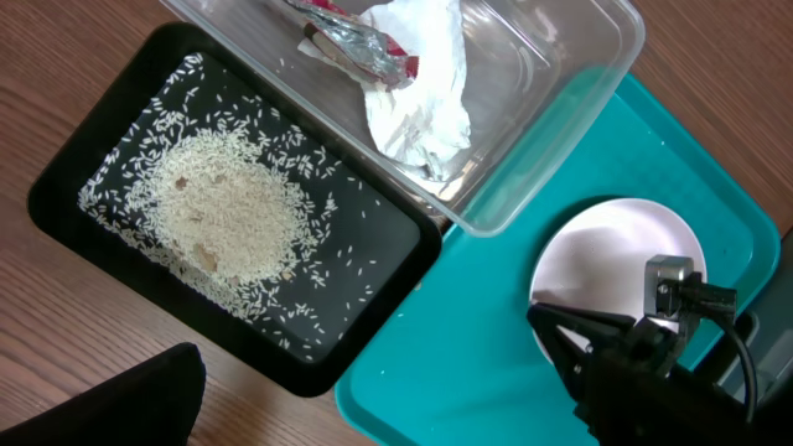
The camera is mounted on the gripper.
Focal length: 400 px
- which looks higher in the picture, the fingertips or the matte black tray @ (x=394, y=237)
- In the picture, the matte black tray @ (x=394, y=237) appears higher than the fingertips.
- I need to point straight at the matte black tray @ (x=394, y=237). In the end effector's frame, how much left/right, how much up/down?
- You'd move 0.3 cm left and 9.9 cm down.
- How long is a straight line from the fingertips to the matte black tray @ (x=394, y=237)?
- Something like 27.2 cm.
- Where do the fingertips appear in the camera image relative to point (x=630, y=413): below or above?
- In the camera image, the fingertips are above point (x=630, y=413).
